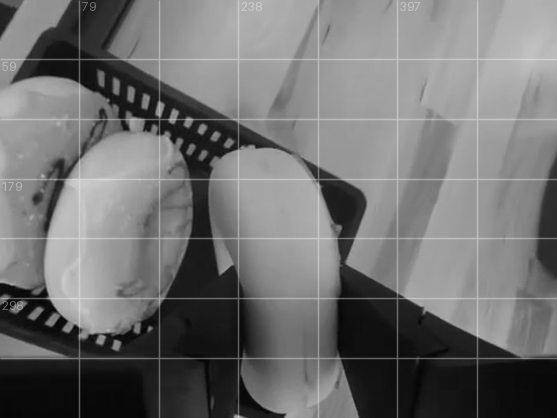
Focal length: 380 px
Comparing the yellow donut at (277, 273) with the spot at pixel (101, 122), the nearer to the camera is the yellow donut at (277, 273).
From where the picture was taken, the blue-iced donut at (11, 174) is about 0.11m away.
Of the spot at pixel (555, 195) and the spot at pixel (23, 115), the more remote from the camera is the spot at pixel (555, 195).
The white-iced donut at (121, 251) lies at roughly 0.13m from the camera.
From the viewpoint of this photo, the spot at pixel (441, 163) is 0.27m away.
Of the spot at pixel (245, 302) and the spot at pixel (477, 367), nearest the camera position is the spot at pixel (477, 367).
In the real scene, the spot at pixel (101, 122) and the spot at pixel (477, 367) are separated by 0.14m, point to point.
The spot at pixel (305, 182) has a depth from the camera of 0.10m.
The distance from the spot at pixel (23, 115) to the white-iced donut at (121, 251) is 0.05m.
